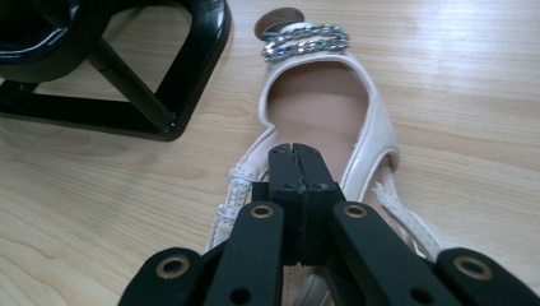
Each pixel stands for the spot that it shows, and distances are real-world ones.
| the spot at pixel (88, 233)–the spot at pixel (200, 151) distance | 10.3 centimetres |
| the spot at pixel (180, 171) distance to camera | 21.1 centimetres |
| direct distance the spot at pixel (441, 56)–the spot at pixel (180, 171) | 21.2 centimetres |
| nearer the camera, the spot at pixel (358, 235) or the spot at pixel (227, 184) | The spot at pixel (358, 235) |
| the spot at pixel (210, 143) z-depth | 21.6 centimetres |
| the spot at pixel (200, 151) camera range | 21.5 centimetres |
